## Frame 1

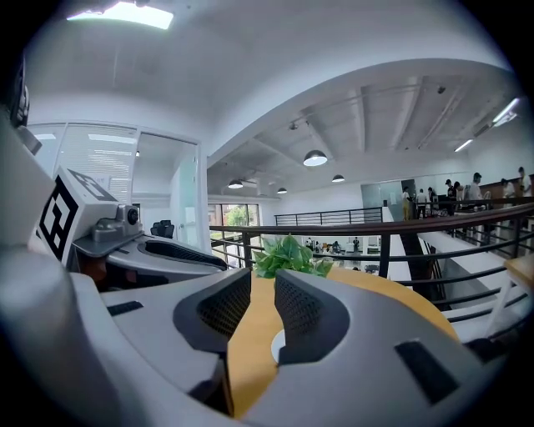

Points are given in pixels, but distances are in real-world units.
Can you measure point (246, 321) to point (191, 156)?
2.4 meters.

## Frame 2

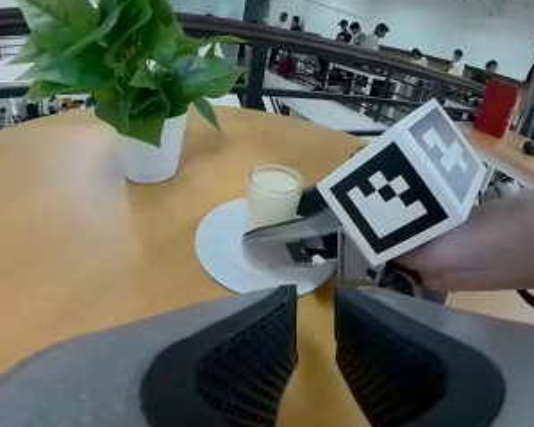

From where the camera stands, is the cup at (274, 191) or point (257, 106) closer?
The cup at (274, 191).

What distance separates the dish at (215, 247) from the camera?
0.3 meters.

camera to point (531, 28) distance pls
2.7 meters.

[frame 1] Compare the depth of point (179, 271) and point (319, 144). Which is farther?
Point (319, 144).

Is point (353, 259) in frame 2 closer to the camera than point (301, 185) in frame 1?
Yep.

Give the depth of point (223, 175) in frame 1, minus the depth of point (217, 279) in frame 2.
4.7 meters.

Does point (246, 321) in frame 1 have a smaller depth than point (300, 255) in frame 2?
Nope.

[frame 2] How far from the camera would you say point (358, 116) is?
3.4 meters.

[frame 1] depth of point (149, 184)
2.8 meters.

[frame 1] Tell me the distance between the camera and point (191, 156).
1.9 meters.

